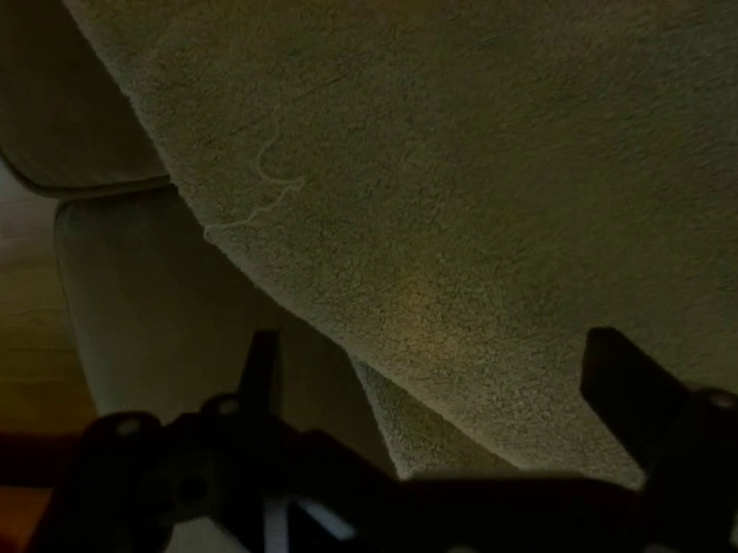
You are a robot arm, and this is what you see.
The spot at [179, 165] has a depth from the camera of 245 mm.
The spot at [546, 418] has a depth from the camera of 236 mm.
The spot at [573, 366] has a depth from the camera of 229 mm.
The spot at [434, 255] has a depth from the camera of 231 mm.
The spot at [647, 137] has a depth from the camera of 205 mm.
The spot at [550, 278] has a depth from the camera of 224 mm.
